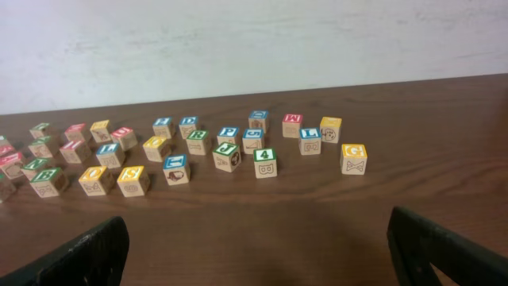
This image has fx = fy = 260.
The green-faced cube at <50, 182>: nearer than 20cm to the end effector's fingertips? Answer in JSON.
=> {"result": false}
The wooden block at <353, 153>: nearer than 20cm to the end effector's fingertips? Answer in JSON.
=> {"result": false}
